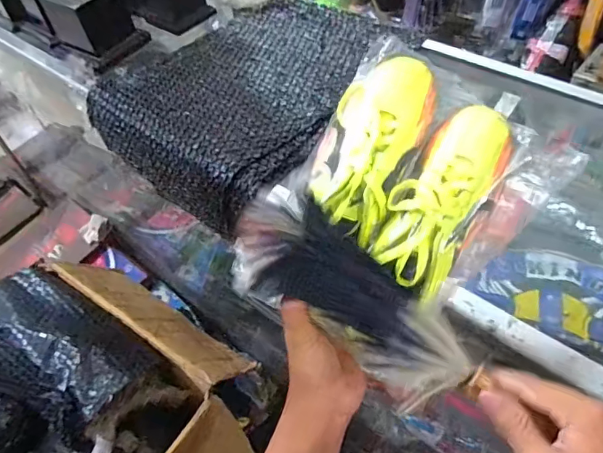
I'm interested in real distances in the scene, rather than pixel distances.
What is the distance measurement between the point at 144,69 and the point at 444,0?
5.506 feet

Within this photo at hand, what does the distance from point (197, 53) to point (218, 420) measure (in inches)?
23.90

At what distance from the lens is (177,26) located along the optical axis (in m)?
0.922

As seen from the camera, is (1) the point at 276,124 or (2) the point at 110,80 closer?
(1) the point at 276,124

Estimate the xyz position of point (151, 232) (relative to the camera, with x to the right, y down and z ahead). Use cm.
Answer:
(-43.3, 1.9, 139.7)

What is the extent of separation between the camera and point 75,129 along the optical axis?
1759 mm

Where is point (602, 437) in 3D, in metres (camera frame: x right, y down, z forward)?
(0.194, 0.136, 0.312)

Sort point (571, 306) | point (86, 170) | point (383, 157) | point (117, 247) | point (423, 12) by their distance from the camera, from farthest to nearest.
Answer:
point (423, 12) → point (86, 170) → point (117, 247) → point (571, 306) → point (383, 157)

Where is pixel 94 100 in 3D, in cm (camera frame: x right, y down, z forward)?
(-33.9, -20.6, 79.5)

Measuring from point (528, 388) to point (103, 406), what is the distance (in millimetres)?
571

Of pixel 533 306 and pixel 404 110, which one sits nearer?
pixel 404 110

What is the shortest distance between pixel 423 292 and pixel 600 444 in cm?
15.0

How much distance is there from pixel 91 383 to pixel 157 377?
0.101 meters

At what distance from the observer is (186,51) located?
2.820ft

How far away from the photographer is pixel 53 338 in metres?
0.732

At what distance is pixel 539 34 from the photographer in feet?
6.153

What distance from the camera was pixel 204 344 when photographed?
883 millimetres

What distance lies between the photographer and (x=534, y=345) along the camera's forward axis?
476mm

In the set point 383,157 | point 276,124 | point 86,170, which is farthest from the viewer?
point 86,170

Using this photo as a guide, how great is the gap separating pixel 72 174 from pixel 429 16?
1.593m

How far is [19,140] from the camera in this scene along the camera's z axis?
186.7cm

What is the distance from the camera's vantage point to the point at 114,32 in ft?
2.860

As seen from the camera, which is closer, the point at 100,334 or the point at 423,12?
the point at 100,334
